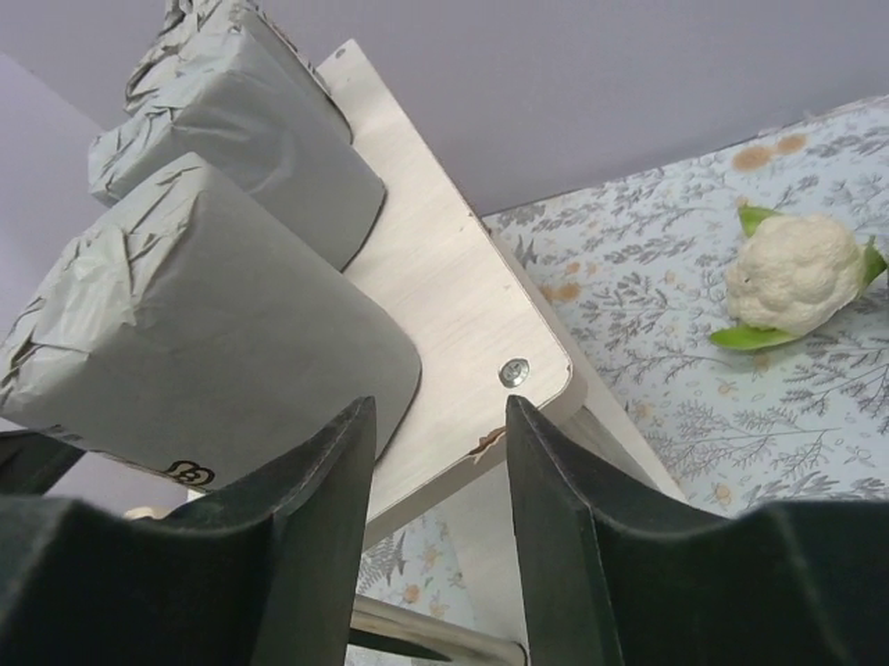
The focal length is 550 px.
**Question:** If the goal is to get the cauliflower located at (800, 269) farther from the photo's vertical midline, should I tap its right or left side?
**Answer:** left

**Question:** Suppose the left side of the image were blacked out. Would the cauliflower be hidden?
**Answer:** no

